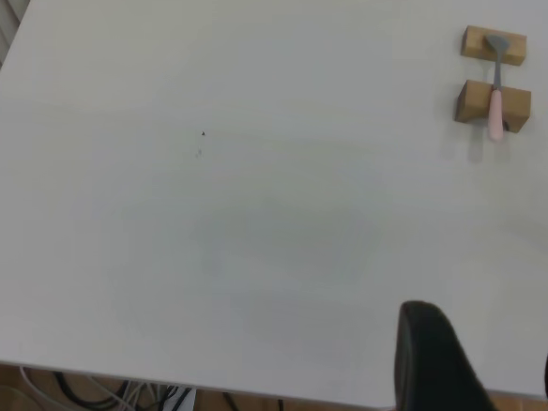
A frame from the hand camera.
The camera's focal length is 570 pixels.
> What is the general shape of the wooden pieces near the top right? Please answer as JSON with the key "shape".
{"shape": "rectangular block"}
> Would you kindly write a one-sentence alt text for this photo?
A pink-handled utensil rests on wooden blocks at the corner of a white table, with cables visible beyond the table's edge.
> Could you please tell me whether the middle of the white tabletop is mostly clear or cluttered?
Mostly clear
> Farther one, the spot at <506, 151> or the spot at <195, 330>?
The spot at <506, 151>.
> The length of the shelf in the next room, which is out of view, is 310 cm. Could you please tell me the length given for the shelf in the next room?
310 cm
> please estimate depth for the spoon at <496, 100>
~0.537 m.
